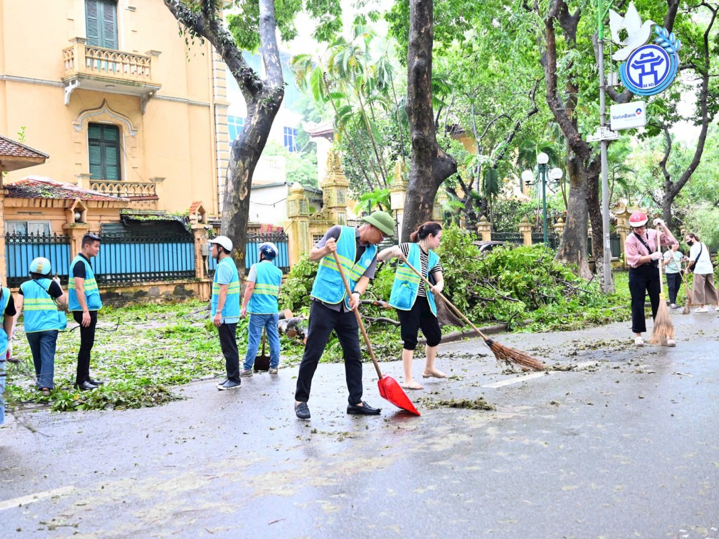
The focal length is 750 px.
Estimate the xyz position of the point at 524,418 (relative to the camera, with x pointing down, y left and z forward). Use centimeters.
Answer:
(123, -136, 619)

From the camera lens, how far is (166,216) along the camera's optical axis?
891 inches

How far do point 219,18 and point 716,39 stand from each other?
1616 cm

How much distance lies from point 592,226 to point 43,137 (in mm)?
17249

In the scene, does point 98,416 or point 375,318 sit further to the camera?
point 375,318

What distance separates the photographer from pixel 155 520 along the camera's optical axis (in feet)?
13.7

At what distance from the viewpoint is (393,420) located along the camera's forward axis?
251 inches

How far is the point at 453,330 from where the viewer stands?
488 inches

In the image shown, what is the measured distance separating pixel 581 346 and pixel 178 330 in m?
7.58

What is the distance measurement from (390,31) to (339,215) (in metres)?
6.45

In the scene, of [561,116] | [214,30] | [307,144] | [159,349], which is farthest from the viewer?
[307,144]

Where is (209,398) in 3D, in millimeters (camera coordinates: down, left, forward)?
(1374, 1600, 8058)

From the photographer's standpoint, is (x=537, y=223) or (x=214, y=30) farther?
(x=537, y=223)

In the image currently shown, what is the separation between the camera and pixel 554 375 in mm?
8238

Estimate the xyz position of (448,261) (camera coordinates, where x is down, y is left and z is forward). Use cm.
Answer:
(-15, -165, 1403)

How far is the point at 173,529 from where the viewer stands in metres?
4.02

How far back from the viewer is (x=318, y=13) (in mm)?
19174

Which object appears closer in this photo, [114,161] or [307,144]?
[114,161]

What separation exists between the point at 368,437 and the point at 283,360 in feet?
16.8

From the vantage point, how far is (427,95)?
1342 centimetres

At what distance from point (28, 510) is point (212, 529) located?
1249mm

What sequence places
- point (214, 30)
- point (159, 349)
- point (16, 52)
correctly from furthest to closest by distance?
point (16, 52) > point (214, 30) > point (159, 349)

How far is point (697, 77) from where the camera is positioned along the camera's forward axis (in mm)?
25479
